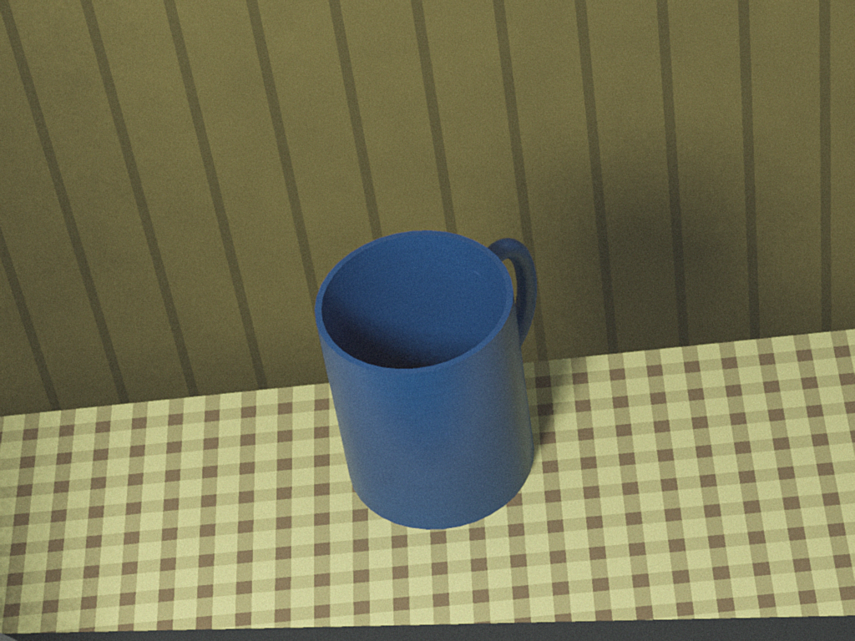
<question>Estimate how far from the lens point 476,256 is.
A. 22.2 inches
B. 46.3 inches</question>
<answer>B.</answer>
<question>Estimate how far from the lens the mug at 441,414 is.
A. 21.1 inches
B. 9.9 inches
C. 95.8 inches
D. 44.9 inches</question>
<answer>D.</answer>
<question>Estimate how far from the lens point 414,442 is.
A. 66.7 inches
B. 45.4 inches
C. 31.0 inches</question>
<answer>B.</answer>
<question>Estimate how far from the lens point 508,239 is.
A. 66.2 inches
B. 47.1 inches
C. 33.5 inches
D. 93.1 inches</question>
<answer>B.</answer>
